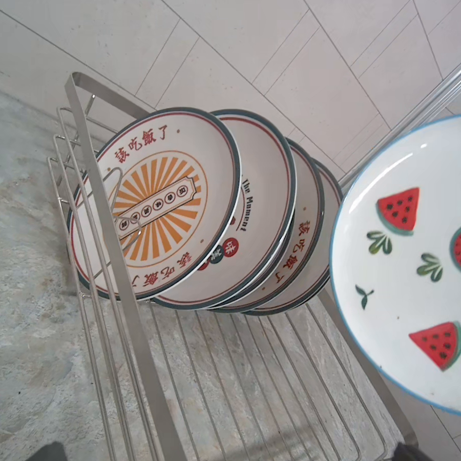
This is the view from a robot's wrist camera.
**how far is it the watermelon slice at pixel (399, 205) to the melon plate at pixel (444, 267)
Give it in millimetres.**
56

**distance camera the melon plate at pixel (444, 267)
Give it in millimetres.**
266

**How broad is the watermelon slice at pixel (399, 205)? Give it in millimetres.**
30

